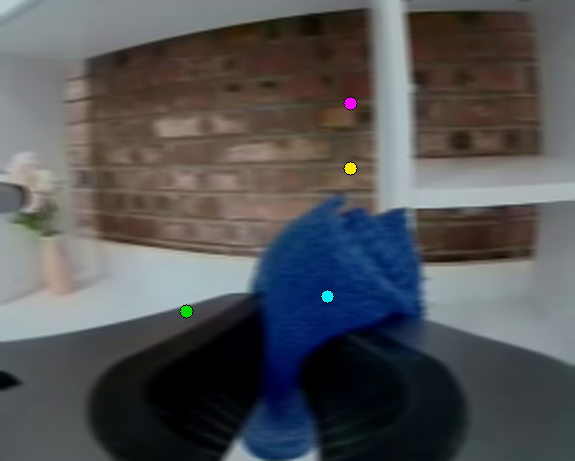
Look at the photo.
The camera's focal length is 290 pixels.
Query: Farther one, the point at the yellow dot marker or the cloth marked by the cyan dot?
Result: The point at the yellow dot marker
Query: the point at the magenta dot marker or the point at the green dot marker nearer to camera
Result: The point at the green dot marker
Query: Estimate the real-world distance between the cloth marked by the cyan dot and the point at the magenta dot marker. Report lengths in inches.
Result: 19.0 inches
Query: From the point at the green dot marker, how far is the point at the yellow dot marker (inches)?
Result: 18.8 inches
